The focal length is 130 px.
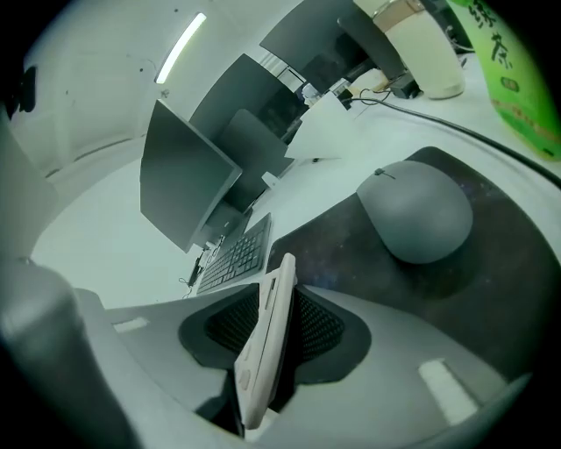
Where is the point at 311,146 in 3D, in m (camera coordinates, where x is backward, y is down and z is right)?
(-0.255, -0.160, 0.066)

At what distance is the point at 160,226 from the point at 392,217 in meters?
0.725

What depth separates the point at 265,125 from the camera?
339 mm

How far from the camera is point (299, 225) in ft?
0.640

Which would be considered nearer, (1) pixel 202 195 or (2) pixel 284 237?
(2) pixel 284 237

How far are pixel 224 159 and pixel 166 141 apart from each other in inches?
7.29

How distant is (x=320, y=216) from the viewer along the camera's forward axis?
16.6 cm

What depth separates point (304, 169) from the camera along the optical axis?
327mm

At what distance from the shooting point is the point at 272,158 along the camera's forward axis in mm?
403

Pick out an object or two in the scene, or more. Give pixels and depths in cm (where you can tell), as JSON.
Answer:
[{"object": "calculator", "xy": [267, 338]}, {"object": "grey mouse", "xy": [417, 208]}, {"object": "keyboard", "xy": [234, 256], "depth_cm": 29.3}]

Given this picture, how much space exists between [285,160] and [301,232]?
313 millimetres

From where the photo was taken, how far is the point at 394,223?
62mm

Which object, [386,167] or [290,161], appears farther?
[290,161]

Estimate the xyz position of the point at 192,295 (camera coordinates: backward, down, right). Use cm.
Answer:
(-50.7, 34.1, -41.1)

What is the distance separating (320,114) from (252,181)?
0.333 metres

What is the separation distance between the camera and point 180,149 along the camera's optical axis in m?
0.259

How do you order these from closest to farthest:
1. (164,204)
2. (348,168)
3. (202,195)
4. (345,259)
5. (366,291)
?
(366,291)
(345,259)
(348,168)
(202,195)
(164,204)

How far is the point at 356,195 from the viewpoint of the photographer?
136 mm
